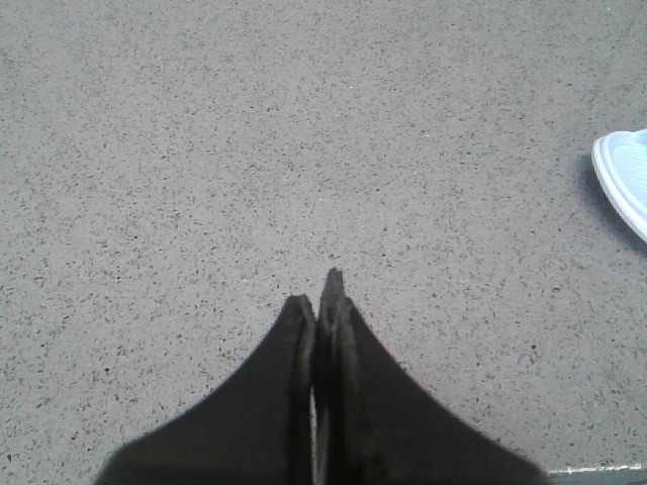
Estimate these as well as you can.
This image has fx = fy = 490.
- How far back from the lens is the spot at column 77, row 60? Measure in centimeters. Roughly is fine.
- 44 cm.
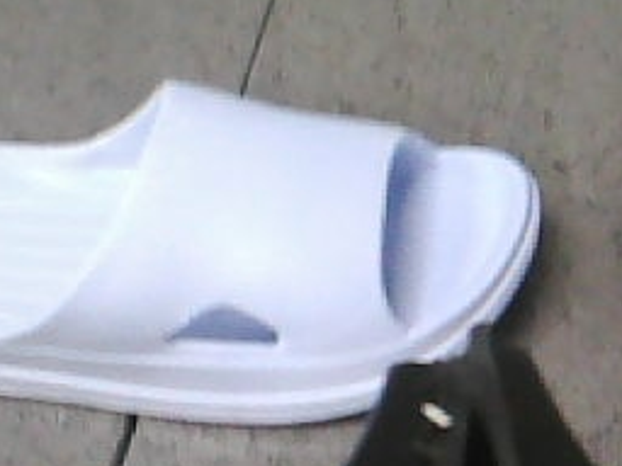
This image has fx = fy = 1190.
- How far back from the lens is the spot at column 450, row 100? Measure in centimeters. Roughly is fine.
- 45 cm.
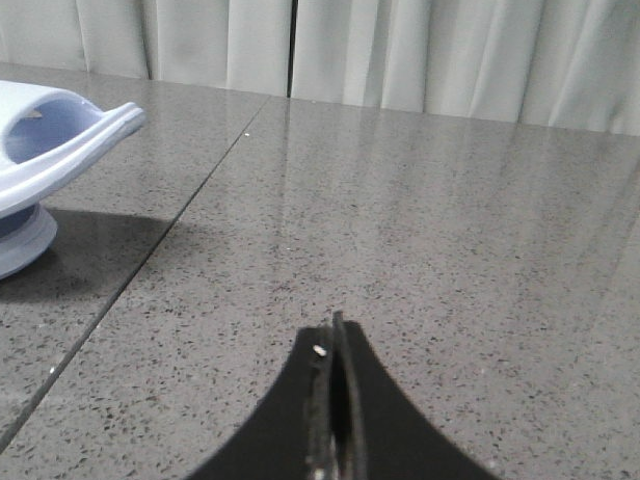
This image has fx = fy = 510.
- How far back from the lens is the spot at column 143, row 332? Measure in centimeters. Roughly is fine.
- 24 cm.
